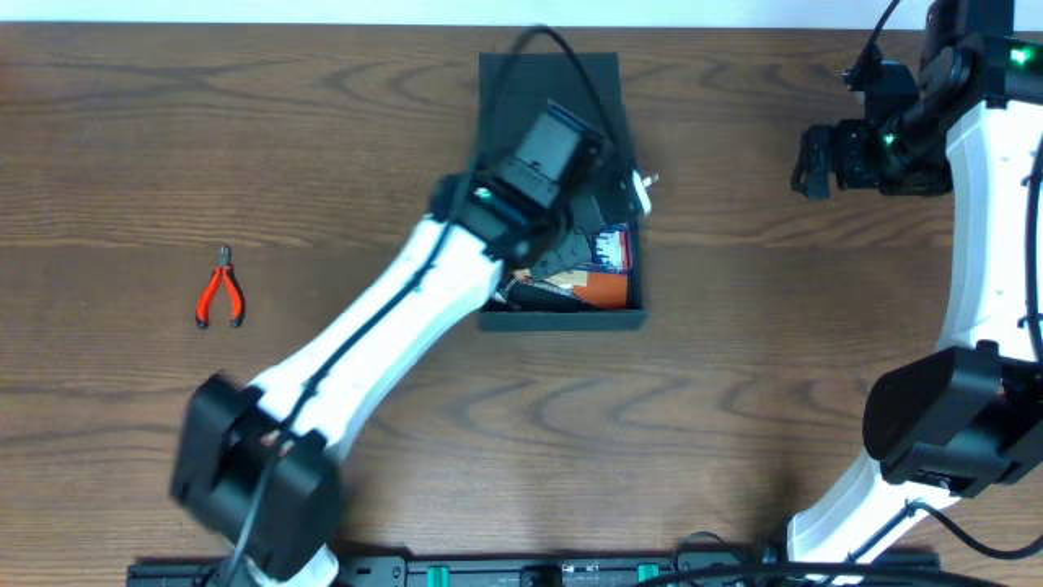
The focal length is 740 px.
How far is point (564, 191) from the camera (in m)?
0.600
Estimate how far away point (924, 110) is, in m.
0.566
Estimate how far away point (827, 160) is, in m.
0.699
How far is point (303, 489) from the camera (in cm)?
40.9
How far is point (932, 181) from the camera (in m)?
0.685
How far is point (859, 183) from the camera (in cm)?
67.7
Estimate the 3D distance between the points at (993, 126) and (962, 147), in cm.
2.8
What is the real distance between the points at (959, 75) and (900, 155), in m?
0.124
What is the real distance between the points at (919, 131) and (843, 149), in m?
0.082
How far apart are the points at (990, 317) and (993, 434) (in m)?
0.089
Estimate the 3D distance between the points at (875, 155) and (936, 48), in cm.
10.0
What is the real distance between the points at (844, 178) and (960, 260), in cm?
18.9
